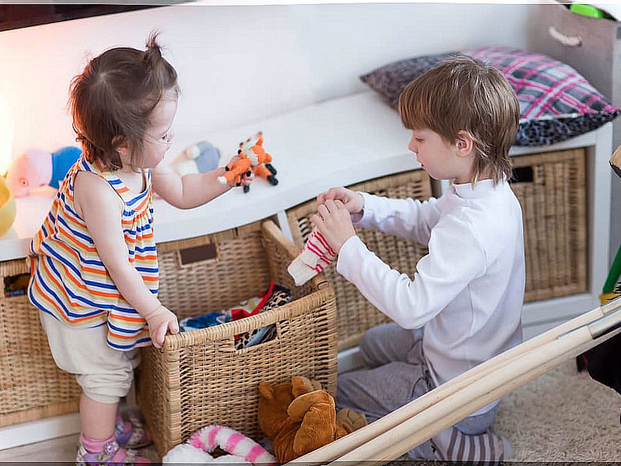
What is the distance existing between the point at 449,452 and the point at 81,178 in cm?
81

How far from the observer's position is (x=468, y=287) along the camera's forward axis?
134cm

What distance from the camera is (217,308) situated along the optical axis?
5.34ft

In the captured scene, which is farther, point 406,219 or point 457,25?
point 457,25

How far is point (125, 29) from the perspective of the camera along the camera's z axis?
1.68 m

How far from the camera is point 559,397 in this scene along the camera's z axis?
5.31ft

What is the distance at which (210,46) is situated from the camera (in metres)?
1.78

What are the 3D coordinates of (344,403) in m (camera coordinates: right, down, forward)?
(0.07, 0.34, 1.53)

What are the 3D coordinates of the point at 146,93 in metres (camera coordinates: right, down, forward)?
(-0.25, -0.22, 1.20)

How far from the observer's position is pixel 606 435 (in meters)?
1.50

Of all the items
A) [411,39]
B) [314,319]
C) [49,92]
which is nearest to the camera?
[314,319]

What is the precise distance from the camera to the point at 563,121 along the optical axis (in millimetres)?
1675

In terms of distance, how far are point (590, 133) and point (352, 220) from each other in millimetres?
613

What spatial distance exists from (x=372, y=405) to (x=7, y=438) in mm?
719

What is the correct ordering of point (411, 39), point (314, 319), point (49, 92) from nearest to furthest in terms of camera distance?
point (314, 319), point (49, 92), point (411, 39)

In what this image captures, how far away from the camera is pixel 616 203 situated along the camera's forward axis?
1.87 metres

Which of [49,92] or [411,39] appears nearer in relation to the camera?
[49,92]

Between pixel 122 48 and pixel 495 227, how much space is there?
669mm

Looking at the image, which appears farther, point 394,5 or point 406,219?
point 394,5

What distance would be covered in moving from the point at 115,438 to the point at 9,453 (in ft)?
0.72

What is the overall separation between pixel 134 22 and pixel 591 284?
1208mm

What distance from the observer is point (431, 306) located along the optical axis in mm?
1269

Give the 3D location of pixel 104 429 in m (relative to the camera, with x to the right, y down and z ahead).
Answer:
(-0.38, 0.36, 1.43)
